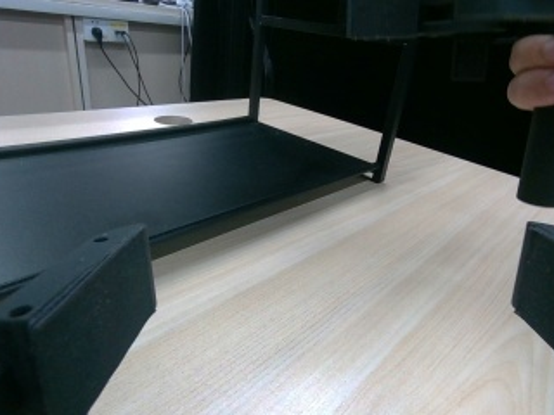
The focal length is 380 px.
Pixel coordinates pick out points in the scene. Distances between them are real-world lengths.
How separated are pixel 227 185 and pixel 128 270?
236 mm

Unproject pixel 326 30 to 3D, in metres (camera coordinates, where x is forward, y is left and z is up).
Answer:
(0.380, -0.051, 0.181)

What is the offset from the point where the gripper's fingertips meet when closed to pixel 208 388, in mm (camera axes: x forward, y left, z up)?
(54, 47, -72)

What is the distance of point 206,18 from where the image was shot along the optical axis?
4.697ft

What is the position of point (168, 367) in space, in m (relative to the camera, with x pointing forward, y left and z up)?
(0.175, 0.049, -0.073)

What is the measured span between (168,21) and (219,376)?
1810 mm

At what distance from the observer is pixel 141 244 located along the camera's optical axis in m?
0.088

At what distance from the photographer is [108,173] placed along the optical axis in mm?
317

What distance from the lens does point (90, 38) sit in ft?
4.955

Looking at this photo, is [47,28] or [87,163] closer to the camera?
[87,163]

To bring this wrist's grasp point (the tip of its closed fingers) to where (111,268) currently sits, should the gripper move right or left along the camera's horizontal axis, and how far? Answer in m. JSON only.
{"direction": "left", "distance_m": 0.050}

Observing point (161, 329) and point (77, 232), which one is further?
point (77, 232)

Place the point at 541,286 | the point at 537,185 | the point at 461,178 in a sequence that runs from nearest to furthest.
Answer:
the point at 541,286, the point at 537,185, the point at 461,178

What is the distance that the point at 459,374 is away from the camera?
0.178 metres

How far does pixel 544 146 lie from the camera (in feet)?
0.642

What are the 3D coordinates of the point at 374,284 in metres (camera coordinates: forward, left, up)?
(0.236, -0.063, -0.049)

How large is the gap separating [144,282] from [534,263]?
92 mm

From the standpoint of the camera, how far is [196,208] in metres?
0.277

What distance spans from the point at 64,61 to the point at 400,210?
157.9 cm

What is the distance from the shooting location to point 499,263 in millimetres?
268

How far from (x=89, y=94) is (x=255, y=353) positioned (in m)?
1.688

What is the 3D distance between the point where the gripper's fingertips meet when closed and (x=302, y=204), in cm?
21.7

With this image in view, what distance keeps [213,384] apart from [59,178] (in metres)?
0.216

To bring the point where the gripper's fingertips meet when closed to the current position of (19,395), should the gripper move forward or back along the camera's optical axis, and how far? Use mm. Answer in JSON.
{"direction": "back", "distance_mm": 55}

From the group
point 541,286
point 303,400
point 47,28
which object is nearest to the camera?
point 541,286

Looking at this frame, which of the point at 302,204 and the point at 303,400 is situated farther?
the point at 302,204

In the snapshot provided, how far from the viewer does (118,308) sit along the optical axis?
0.078m
